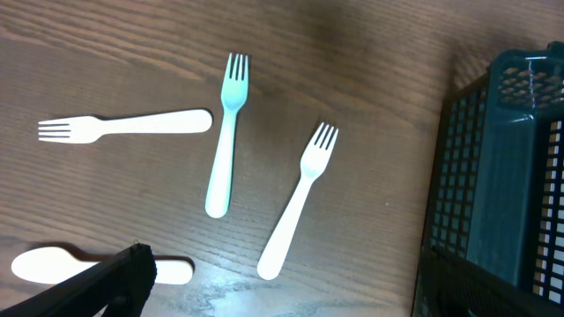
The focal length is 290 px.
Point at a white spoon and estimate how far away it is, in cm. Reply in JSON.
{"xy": [46, 265], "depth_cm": 26.6}
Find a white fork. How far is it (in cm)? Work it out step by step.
Location: (83, 129)
Edges: (38, 132), (212, 122)
Apparent size = sqrt((212 - 38)^2 + (132 - 122)^2) = 174 px
Actual size: about 17.0 cm
Distance = focal length * actual size / apparent size = 290 * 17.0 / 174 = 28.3 cm
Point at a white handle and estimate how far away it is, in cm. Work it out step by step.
Location: (270, 262)
Edges: (264, 278), (308, 179)
Apparent size = sqrt((308 - 264)^2 + (278 - 179)^2) = 108 px
Actual size: about 10.7 cm
Distance = focal length * actual size / apparent size = 290 * 10.7 / 108 = 28.7 cm
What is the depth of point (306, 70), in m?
0.294
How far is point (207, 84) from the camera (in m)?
0.288
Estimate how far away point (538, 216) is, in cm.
27.8
